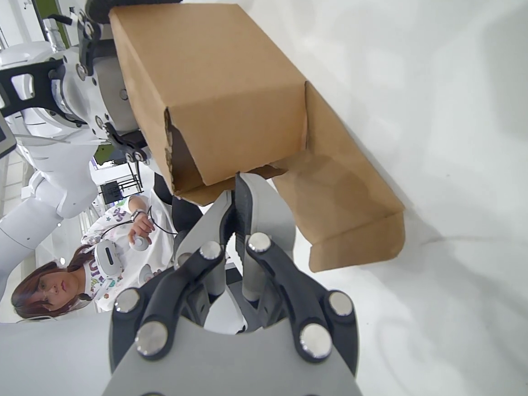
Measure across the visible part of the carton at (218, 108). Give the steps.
Actual size: about 17.8 cm
Endpoints: (139, 6), (342, 266)
Size in the image = sqrt((342 - 139)^2 + (266 - 6)^2) = 330 px
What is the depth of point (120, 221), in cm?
94.4
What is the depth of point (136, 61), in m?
0.091
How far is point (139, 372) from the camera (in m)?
0.048
